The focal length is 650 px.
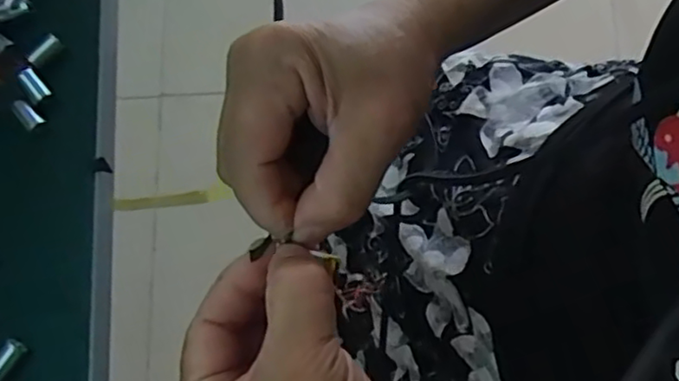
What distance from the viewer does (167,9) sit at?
1.091 m

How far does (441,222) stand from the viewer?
0.455 metres

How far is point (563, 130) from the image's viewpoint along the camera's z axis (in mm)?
391

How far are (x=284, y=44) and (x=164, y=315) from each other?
35.93 inches

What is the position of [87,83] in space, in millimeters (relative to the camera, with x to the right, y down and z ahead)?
(-143, -61, 369)

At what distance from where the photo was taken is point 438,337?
44.2 cm

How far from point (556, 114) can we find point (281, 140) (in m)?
0.259

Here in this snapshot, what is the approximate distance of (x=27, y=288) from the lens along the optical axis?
0.338 metres

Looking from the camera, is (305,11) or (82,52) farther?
(305,11)

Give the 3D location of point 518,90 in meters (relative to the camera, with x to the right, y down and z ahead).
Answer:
(0.135, -0.076, 0.491)

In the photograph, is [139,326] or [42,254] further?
[139,326]

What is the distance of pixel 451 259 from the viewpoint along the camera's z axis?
1.415 feet

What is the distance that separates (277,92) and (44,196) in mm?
192

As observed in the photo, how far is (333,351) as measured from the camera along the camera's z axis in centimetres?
20.5

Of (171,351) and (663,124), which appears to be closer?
(663,124)

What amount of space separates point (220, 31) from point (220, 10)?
3.7 centimetres

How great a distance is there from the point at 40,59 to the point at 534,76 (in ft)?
1.148

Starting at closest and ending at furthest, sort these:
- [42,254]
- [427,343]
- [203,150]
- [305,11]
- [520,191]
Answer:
[42,254] < [520,191] < [427,343] < [203,150] < [305,11]

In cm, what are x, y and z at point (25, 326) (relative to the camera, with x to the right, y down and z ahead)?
(-16.2, 7.0, 33.4)

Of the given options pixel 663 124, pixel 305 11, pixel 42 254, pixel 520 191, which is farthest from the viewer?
pixel 305 11

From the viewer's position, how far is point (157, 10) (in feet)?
3.558

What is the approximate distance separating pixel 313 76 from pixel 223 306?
87 millimetres

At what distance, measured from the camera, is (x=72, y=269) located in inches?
13.31
